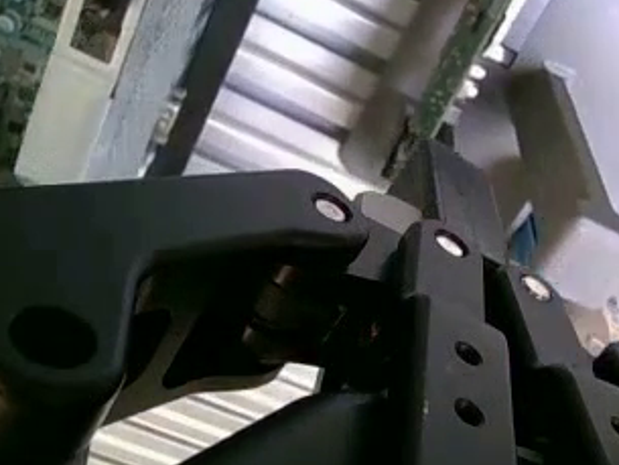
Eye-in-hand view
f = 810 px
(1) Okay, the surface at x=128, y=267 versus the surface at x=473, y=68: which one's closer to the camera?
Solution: the surface at x=128, y=267
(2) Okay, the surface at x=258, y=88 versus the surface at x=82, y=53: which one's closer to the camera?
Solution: the surface at x=82, y=53
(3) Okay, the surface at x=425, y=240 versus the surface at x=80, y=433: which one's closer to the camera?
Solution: the surface at x=80, y=433
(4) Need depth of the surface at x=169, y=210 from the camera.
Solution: approx. 0.096m
